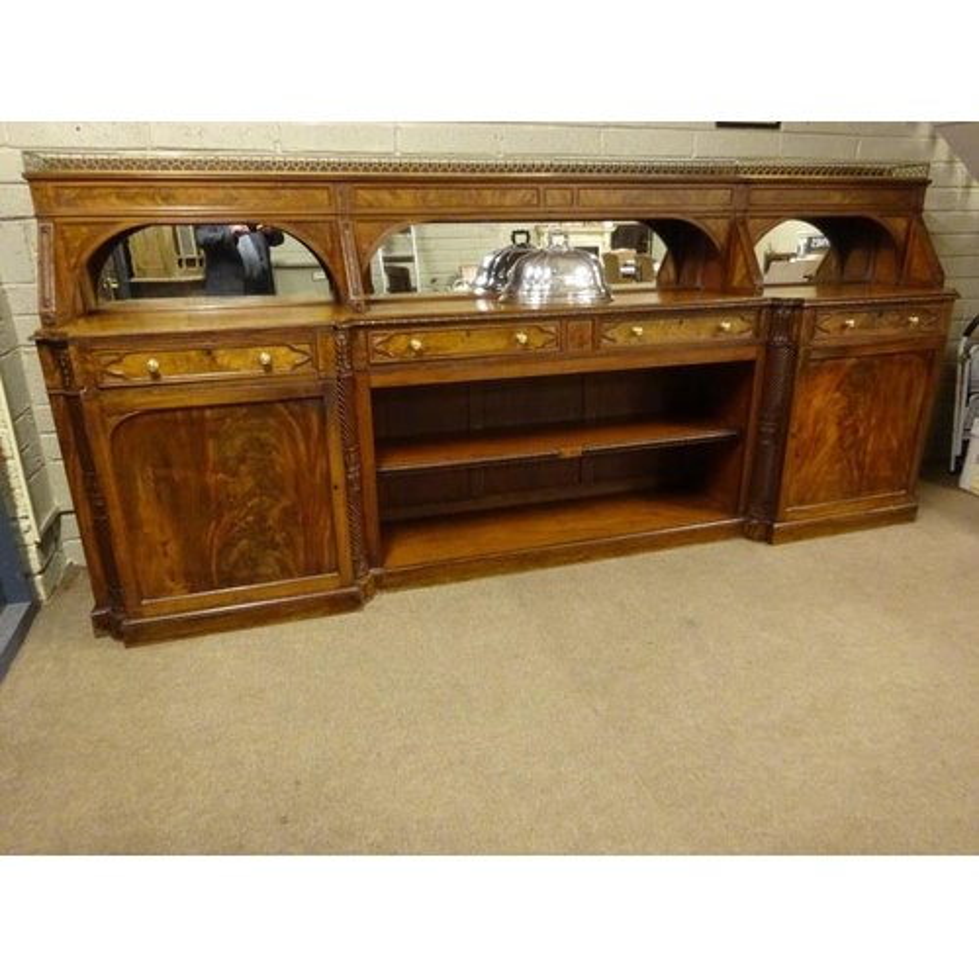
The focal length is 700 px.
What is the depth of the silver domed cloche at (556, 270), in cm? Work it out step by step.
Edge pixels: (500, 295), (612, 293)
Real size ≈ 34.2 cm
Size in the image = √((612 - 500)² + (295 - 293)²) = 112 px
Distance = focal length × real size / size in the image = 700 × 34.2 / 112 = 213.8 cm
